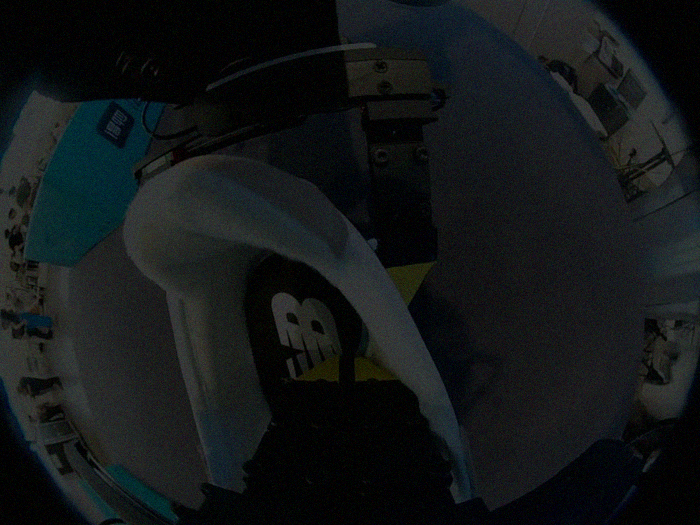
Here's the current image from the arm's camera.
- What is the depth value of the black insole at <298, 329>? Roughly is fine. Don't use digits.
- Ten centimetres.
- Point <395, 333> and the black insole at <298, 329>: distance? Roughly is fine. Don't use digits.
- Five centimetres.
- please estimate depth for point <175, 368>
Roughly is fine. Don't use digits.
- Fifteen centimetres.
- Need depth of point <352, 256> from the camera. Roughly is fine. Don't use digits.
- Five centimetres.
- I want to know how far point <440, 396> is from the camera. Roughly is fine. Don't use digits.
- Seven centimetres.
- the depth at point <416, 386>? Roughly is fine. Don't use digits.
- Seven centimetres.
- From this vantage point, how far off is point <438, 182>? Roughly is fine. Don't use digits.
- Fifteen centimetres.
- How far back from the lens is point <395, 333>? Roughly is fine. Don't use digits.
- Six centimetres.
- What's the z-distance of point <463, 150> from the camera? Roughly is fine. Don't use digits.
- Fifteen centimetres.
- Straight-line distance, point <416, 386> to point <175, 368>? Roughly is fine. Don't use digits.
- Twenty centimetres.
